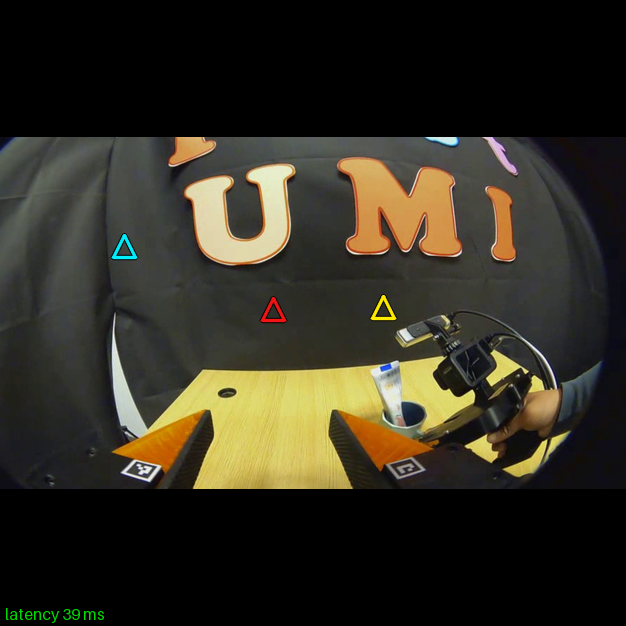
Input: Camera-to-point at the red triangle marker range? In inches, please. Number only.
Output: 27.8
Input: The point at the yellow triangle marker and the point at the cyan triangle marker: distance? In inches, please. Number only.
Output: 36.4
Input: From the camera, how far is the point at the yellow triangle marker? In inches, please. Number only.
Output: 28.2
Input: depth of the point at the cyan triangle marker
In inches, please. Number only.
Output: 22.0
